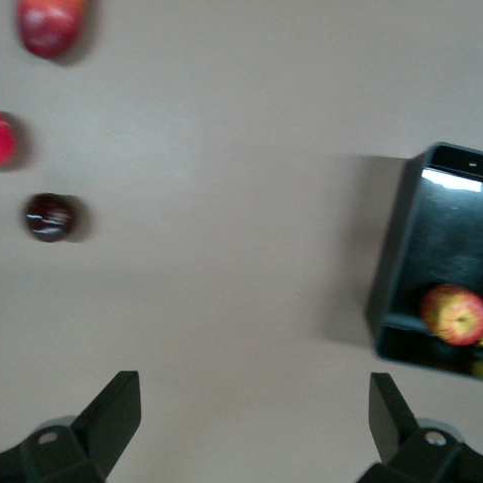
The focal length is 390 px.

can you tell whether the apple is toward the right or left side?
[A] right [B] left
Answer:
[A]
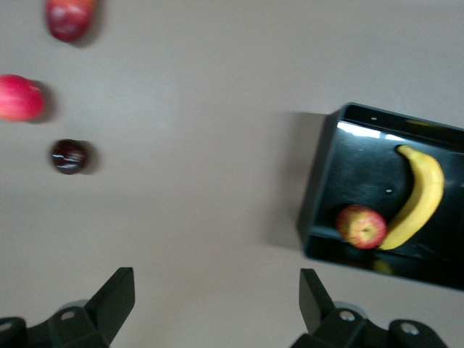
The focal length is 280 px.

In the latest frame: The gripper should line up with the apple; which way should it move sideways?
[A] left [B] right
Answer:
[B]
